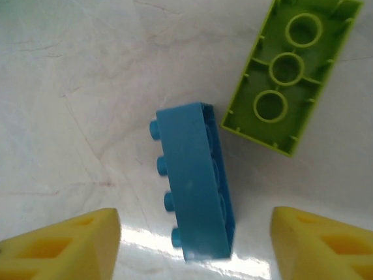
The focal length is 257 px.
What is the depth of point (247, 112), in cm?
10.9
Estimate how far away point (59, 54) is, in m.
0.149
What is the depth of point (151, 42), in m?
0.136
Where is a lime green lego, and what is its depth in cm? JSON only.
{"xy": [292, 64], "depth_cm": 10.4}
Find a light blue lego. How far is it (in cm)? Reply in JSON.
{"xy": [195, 182], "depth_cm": 10.1}
